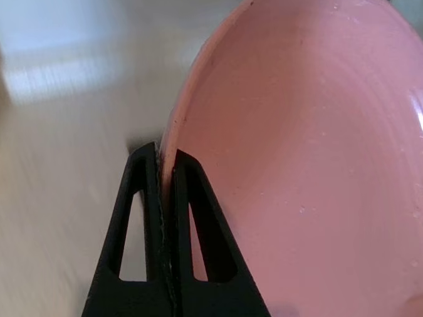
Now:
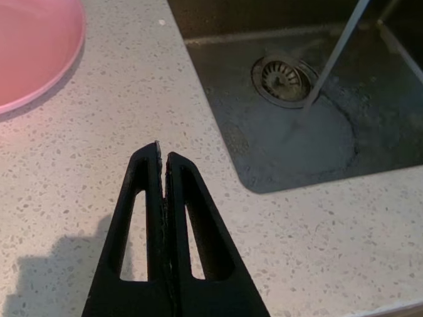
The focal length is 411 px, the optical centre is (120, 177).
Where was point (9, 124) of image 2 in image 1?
out of view
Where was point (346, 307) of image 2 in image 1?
out of view
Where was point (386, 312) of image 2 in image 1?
out of view
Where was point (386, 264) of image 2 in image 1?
out of view
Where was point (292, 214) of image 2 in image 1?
out of view
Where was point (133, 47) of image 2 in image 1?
out of view
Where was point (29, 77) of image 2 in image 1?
out of view
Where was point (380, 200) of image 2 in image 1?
out of view
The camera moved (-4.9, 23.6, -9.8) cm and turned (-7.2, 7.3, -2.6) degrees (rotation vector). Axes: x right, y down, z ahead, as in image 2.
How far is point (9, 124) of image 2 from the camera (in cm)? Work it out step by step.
In image 1: out of view, so can't triangulate
Depth by eye ≈ 33.1 cm
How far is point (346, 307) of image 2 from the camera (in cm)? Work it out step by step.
In image 1: out of view, so can't triangulate
Depth by eye ≈ 27.3 cm
